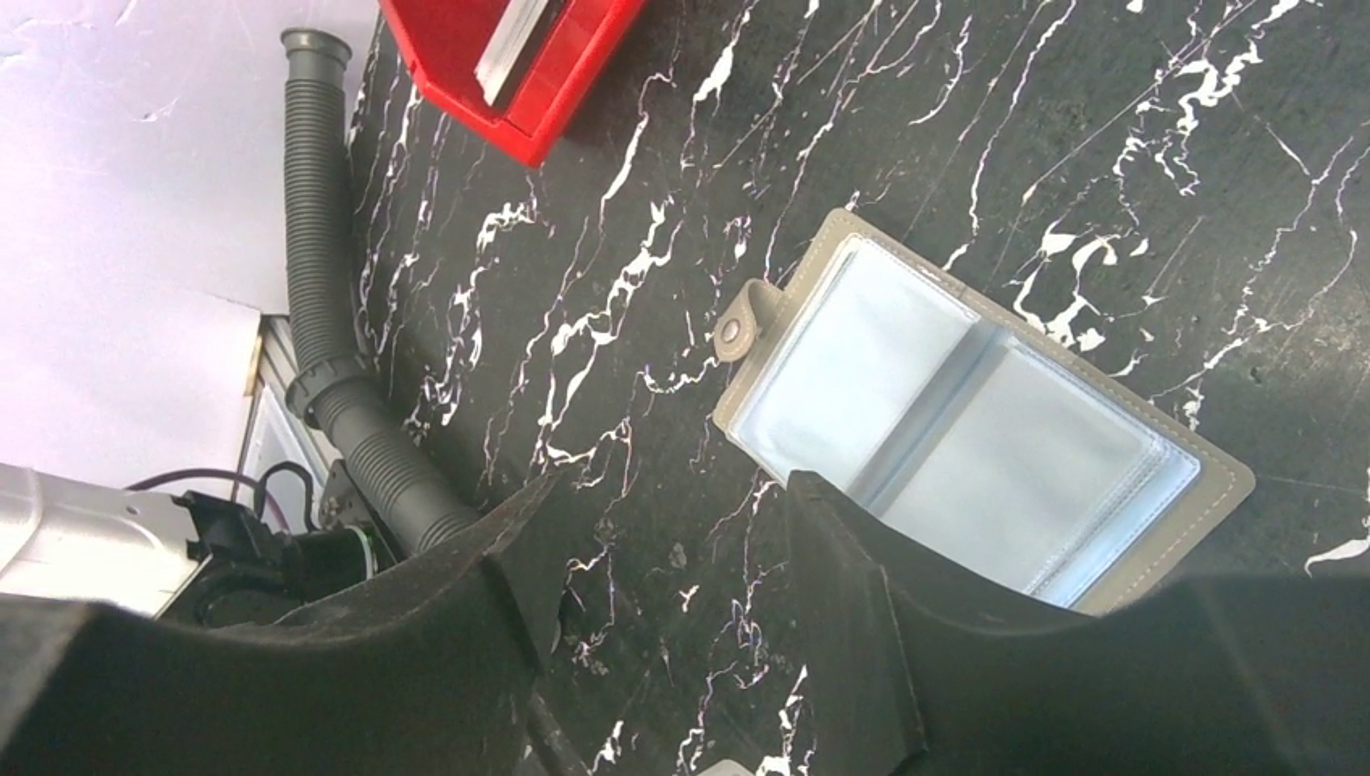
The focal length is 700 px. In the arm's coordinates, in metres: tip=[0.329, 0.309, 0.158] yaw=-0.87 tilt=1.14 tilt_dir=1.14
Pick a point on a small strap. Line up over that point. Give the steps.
Small strap: pixel (748, 314)
Where the gripper would land: (921, 473)
Gap right in the image ≈ -0.061 m
Gap up in the image ≈ 0.062 m
Image right, in the arm's axes = (cos(yaw), sin(yaw)) = (cos(-0.87), sin(-0.87)) = (0.645, -0.764)
Image up, in the arm's axes = (-sin(yaw), cos(yaw)) = (0.764, 0.645)
Move = gap right × image right + gap up × image up = -0.061 × (0.645, -0.764) + 0.062 × (0.764, 0.645) = (0.008, 0.087) m
Goal = tip + move = (0.329, 0.309) + (0.008, 0.087) = (0.337, 0.396) m
Distance to move = √(0.008² + 0.087²) = 0.087 m
Lined up to begin with (within 0.02 m)? 0.087 ≥ 0.02, so no
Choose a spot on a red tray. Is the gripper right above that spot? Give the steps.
Red tray: pixel (459, 36)
Where the gripper would land: (921, 473)
Gap right in the image ≈ -0.233 m
Gap up in the image ≈ 0.237 m
Image right, in the arm's axes = (cos(yaw), sin(yaw)) = (cos(-0.87), sin(-0.87)) = (0.645, -0.764)
Image up, in the arm's axes = (-sin(yaw), cos(yaw)) = (0.764, 0.645)
Move = gap right × image right + gap up × image up = -0.233 × (0.645, -0.764) + 0.237 × (0.764, 0.645) = (0.031, 0.331) m
Goal = tip + move = (0.329, 0.309) + (0.031, 0.331) = (0.360, 0.640) m
Distance to move = √(0.031² + 0.331²) = 0.332 m
Lined up (within 0.02 m)? 0.332 ≥ 0.02, so no
